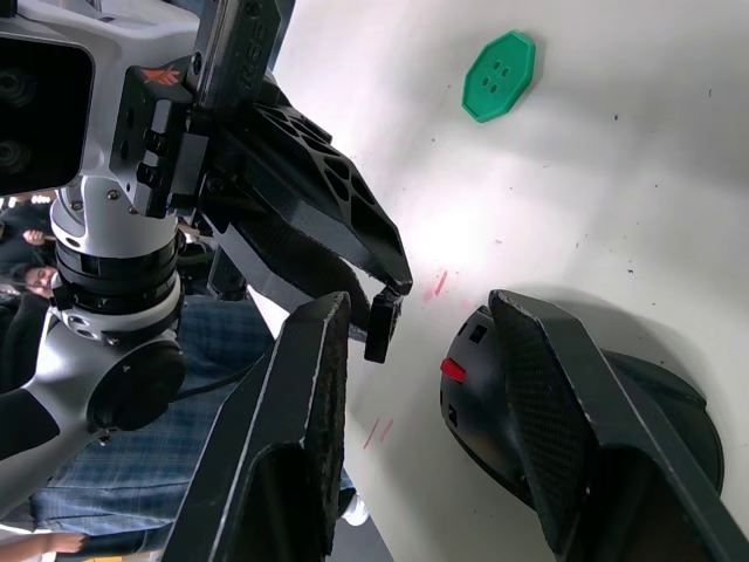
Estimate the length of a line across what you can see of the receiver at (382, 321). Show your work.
Actual size ≈ 1.7 cm
Endpoints: (374, 361), (390, 290)
Apparent size = √((390 - 374)² + (361 - 290)²) = 73 px
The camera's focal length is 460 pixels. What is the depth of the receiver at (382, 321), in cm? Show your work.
Depth = focal length × actual size / apparent size = 460 × 1.7 / 73 = 10.7 cm
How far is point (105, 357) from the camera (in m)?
0.27
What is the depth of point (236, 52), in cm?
12.0
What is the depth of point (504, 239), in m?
0.22
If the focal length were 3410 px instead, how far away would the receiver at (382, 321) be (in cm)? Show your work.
Depth = focal length × actual size / apparent size = 3410 × 1.7 / 73 = 79.4 cm
